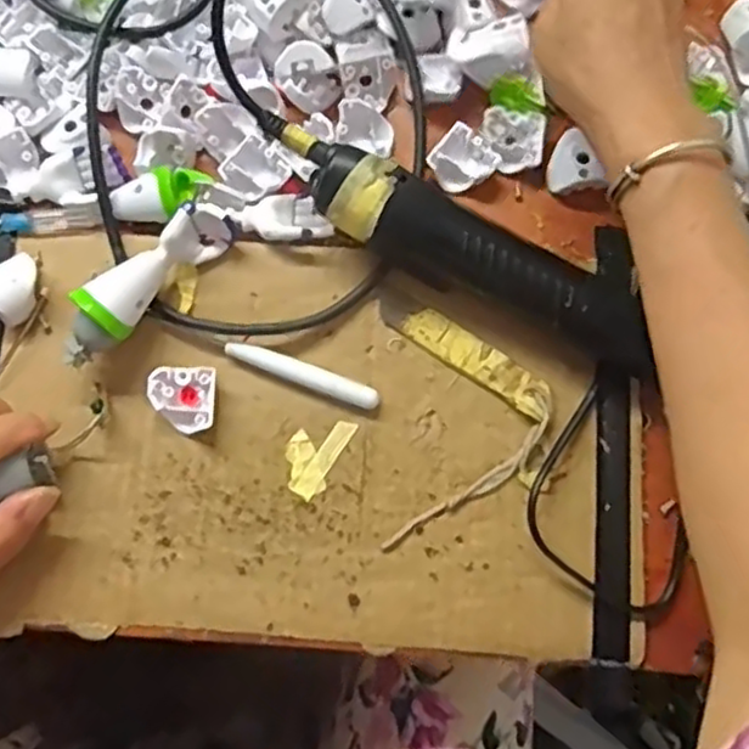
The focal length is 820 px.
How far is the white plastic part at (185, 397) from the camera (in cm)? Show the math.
Edges: (146, 394), (216, 394)
Real span ~ 3.5 cm
Span in the image = 216 - 146 = 70 px
Depth = focal length * real span / span in the image = 820 * 3.5 / 70 = 41.0 cm
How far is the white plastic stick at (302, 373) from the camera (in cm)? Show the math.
Edges: (225, 345), (379, 404)
Real span ~ 8.2 cm
Span in the image = sqrt((379 - 225)**2 + (404 - 345)**2) = 165 px
Depth = focal length * real span / span in the image = 820 * 8.2 / 165 = 40.8 cm
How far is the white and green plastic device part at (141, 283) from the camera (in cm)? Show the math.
Edges: (69, 346), (227, 224)
Real span ~ 10.0 cm
Span in the image = sqrt((227 - 69)**2 + (346 - 224)**2) = 200 px
Depth = focal length * real span / span in the image = 820 * 10.0 / 200 = 41.0 cm
